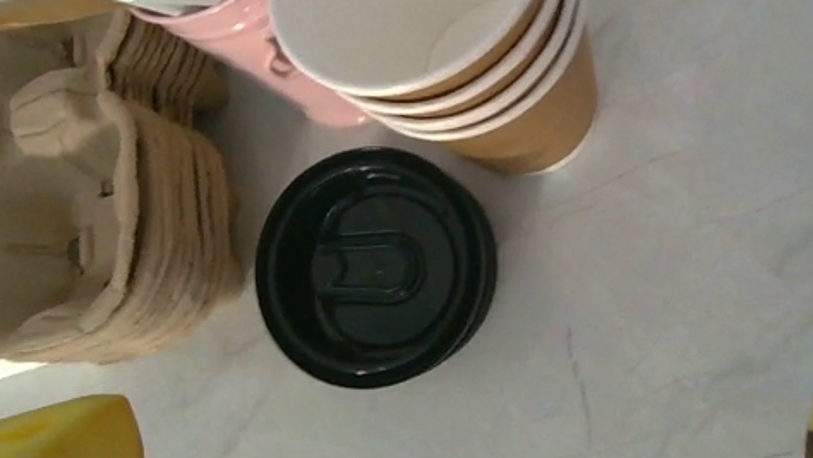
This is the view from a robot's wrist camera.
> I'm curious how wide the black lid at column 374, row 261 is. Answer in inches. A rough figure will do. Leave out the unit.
4
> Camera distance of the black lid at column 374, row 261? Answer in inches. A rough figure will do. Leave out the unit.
11
